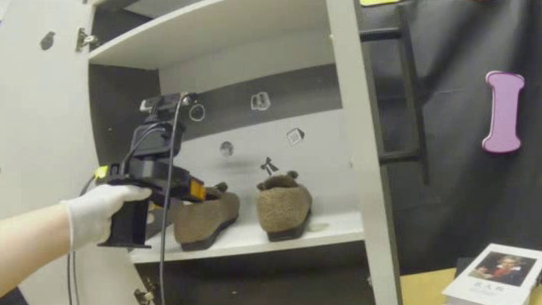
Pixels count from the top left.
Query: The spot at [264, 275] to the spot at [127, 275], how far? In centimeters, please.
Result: Best guess: 34.7 cm.
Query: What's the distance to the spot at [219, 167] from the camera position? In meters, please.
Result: 0.795 m from the camera.
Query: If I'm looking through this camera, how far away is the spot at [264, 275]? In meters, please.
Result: Estimated at 0.730 m.
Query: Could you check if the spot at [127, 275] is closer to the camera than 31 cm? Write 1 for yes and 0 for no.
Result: 0
